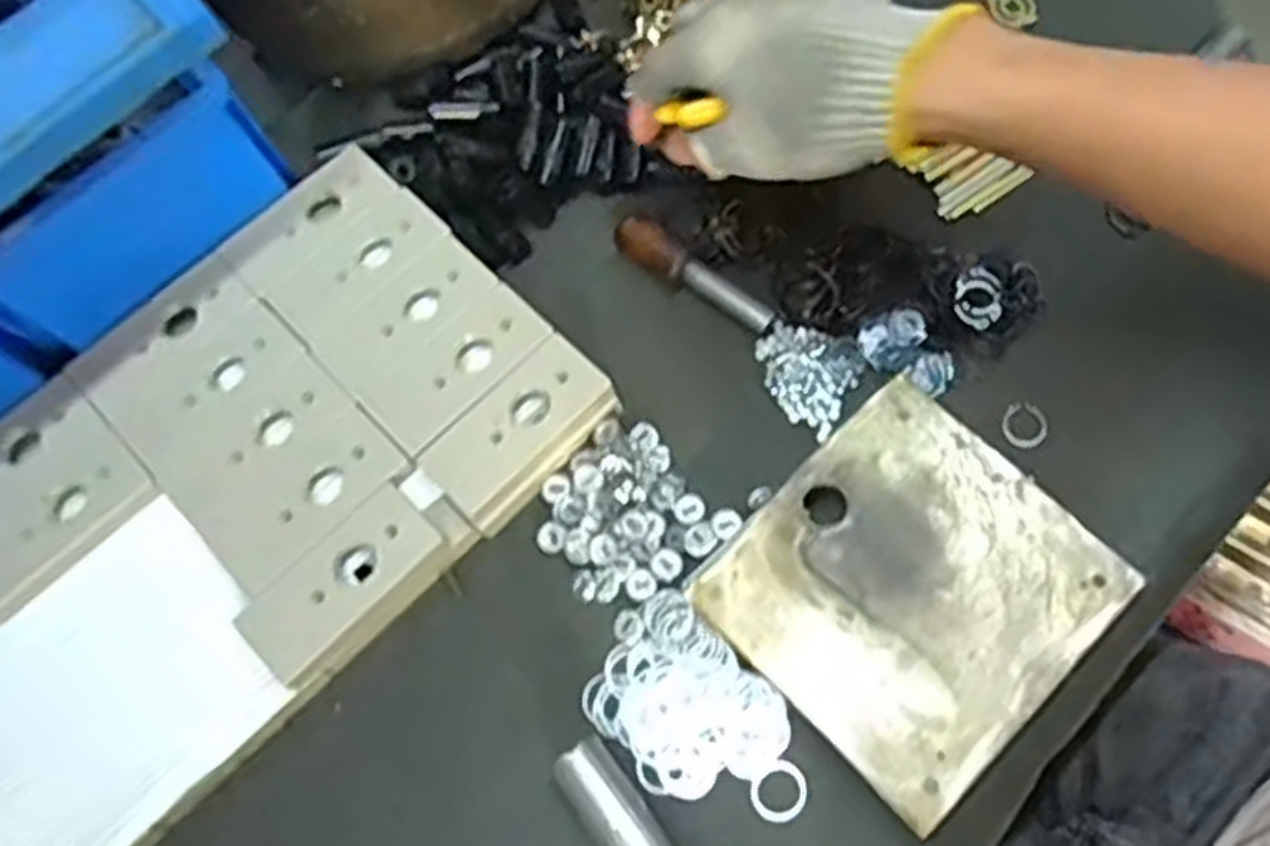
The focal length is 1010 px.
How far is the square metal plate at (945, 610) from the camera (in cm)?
46.2
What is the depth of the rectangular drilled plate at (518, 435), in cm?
49.3
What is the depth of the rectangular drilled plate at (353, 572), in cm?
46.8
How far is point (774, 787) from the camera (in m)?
0.439
